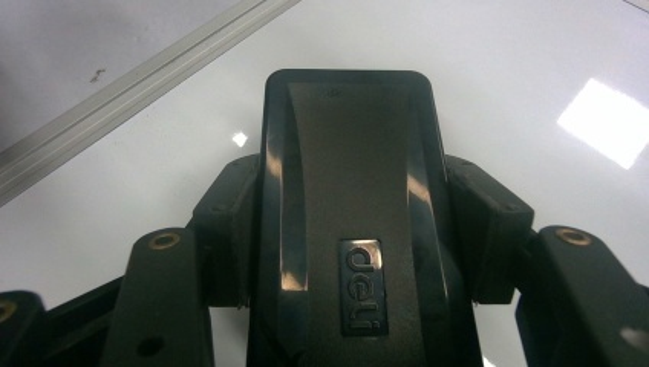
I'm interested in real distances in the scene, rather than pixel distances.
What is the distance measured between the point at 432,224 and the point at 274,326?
0.043 meters

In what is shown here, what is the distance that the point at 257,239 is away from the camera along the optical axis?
3.21 inches

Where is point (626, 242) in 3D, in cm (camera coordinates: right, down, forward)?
(10.8, 2.1, 11.8)

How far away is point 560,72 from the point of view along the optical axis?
0.148 meters

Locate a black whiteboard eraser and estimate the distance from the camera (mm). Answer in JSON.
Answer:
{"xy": [348, 213], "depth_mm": 81}

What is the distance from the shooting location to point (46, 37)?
0.477 feet

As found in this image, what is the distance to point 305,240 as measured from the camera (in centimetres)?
7.8

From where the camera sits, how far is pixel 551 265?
62mm

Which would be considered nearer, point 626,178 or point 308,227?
point 308,227

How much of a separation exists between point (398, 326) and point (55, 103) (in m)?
0.151

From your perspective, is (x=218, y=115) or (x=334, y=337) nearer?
(x=334, y=337)

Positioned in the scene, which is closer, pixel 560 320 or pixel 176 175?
pixel 560 320

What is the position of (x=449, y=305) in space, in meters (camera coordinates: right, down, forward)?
(0.027, 0.027, 0.072)

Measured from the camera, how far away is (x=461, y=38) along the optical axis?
0.507 ft

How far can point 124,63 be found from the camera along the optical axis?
0.142 metres

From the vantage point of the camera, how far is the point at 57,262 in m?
0.105

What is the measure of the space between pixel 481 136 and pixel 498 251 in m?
0.074

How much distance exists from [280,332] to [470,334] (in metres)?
0.040
